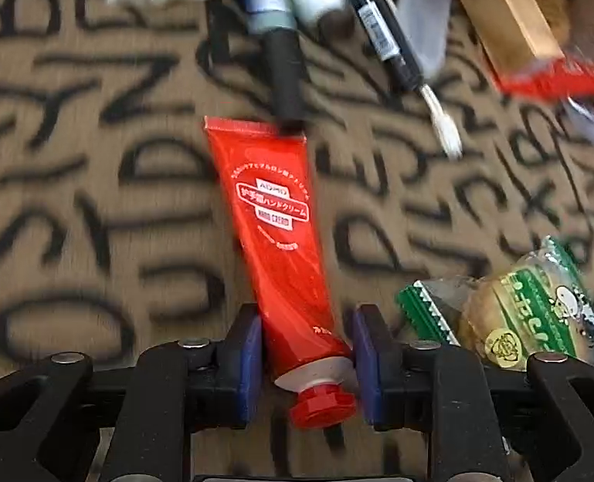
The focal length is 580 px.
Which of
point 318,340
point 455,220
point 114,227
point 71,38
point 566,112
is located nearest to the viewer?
point 318,340

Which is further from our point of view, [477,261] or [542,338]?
[477,261]

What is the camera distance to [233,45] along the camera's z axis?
22.6cm

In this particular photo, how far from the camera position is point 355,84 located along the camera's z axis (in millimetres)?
242

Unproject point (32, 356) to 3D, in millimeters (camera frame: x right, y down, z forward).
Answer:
(-71, 33, 144)

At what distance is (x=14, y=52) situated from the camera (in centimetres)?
18.7

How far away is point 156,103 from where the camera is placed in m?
0.20

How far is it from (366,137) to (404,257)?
0.06 meters

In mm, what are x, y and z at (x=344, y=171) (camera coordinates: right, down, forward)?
(18, -26, 214)

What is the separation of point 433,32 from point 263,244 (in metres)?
0.17

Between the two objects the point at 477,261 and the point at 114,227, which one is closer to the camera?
the point at 114,227

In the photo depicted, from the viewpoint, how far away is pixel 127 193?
0.587 feet

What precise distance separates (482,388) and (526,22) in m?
0.24

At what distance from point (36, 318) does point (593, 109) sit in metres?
0.32

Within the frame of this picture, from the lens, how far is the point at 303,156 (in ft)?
0.63

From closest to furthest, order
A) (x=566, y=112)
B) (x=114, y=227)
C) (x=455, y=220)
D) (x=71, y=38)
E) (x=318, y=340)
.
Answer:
(x=318, y=340) < (x=114, y=227) < (x=71, y=38) < (x=455, y=220) < (x=566, y=112)

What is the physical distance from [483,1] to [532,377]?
0.825ft

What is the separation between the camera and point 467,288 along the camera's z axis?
20.1 centimetres

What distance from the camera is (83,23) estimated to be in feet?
0.67

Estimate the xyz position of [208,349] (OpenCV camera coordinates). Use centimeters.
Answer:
(-1.7, 2.1, 11.1)

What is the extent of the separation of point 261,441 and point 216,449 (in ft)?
0.04

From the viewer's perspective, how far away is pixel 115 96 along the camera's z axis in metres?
0.20
